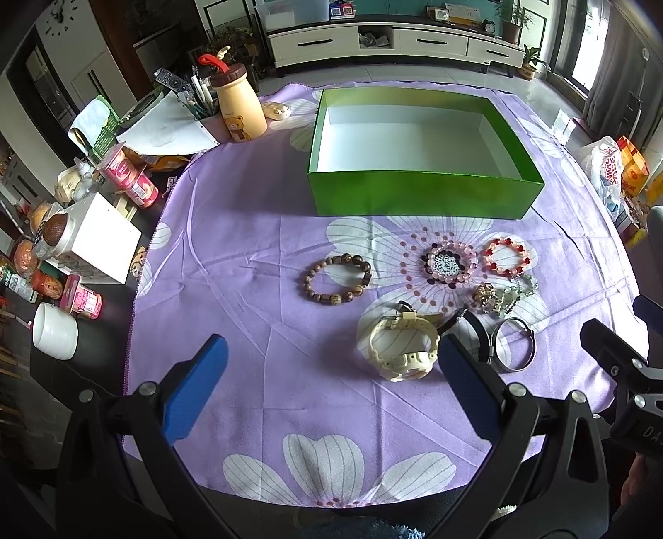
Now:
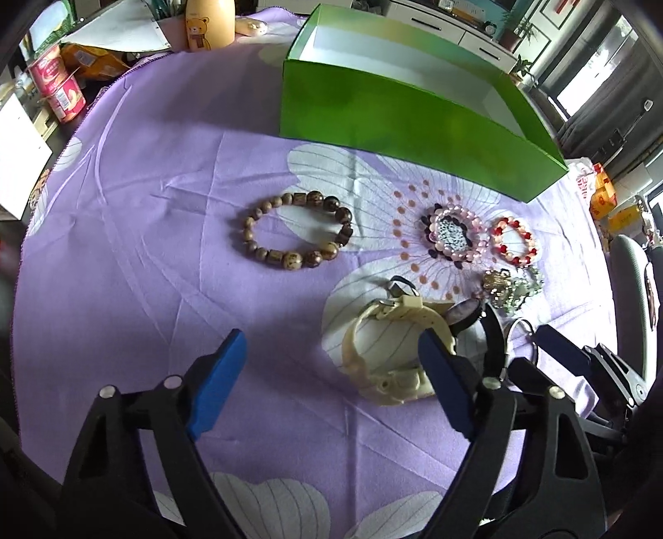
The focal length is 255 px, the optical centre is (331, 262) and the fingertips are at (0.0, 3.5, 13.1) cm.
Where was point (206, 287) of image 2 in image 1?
[285, 319]
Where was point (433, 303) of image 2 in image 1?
[425, 315]
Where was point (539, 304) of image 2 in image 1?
[534, 304]
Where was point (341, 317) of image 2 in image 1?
[368, 330]
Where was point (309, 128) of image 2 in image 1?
[338, 206]
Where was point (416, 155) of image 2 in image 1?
[416, 209]
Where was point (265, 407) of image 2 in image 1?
[323, 387]
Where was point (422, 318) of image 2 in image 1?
[420, 326]
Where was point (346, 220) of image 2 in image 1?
[367, 270]
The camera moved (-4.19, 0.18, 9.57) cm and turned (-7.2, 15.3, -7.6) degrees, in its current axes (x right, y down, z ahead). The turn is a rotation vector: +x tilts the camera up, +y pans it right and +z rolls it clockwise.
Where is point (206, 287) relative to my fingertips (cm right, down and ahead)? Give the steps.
Match in image 1: (285, 319)
Lens distortion: small
Corrected for the turn = (285, 319) rotated by (7.2, -15.3, 7.6) degrees = (205, 278)
Parallax in y = 278 - 287 = -9 px, too small to triangulate
Depth ~ 13.7 cm
Right of the camera ~ -7.4 cm
Down from the camera ~ 1.4 cm
Offset = (right, down, depth) - fingertips = (-7.4, 1.4, 13.7) - (0.0, 3.5, 13.1) = (-7.4, -2.1, 0.6) cm
Between the fingers? no
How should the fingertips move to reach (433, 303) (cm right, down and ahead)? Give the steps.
Match in image 1: (425, 315)
Lens distortion: small
Corrected for the turn = (425, 315) rotated by (7.2, -15.3, 7.6) degrees = (347, 287)
Parallax in x = 347 - 433 = -86 px
Pixels from centre = 347 - 331 = 16 px
Depth = (focal length * move right - pixels from centre * move ahead) / parallax = (255 * (-4.19) - 16 * 9.57) / (-86) = (-1068.45 - 153.12) / (-86) = -1221.57 / (-86) = 14.2 cm
Right of the camera ~ 6.1 cm
Down from the camera ~ 2.4 cm
Offset = (right, down, depth) - fingertips = (6.1, 2.4, 14.2) - (0.0, 3.5, 13.1) = (6.1, -1.1, 1.1) cm
Between the fingers? no
